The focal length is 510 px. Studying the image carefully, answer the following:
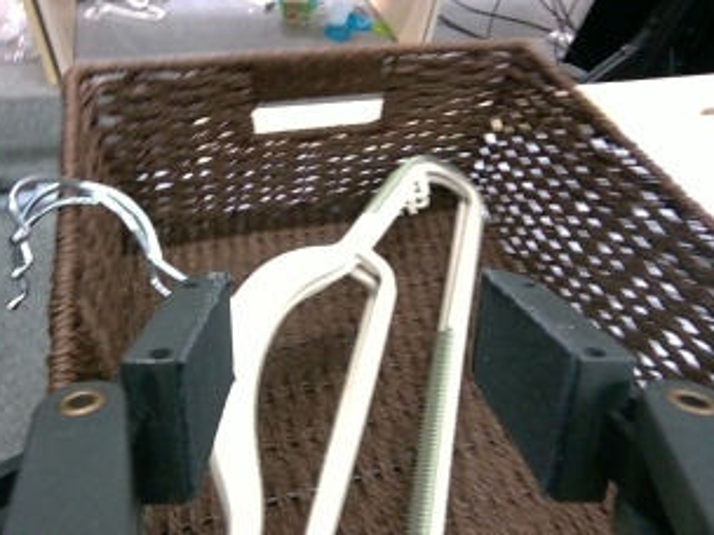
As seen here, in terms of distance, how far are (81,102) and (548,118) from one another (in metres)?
0.252

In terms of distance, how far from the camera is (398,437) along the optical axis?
0.872 feet

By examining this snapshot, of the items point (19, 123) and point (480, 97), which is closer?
point (480, 97)

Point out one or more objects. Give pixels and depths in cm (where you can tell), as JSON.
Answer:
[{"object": "basket", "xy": [578, 191], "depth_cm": 29.0}, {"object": "cream hanger", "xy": [311, 282]}, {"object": "hooks", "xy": [95, 193], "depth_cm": 18.5}]

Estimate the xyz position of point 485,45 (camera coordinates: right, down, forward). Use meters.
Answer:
(0.075, -0.132, 0.310)

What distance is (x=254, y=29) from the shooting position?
1874 mm

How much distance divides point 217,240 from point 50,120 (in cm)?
139.2

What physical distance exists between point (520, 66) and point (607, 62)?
1.467 meters

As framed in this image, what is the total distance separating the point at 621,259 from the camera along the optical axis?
0.271 meters

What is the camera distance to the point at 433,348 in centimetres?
30.4

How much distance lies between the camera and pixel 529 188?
0.328m

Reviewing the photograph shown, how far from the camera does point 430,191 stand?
1.216 ft

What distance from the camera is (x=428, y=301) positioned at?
32.4 centimetres

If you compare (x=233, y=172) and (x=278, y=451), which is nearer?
(x=278, y=451)

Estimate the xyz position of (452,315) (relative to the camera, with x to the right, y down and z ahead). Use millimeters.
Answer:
(54, 28, 296)

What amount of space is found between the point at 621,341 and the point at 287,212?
215 mm

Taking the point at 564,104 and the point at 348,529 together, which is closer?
the point at 348,529

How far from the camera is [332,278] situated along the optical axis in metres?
0.243
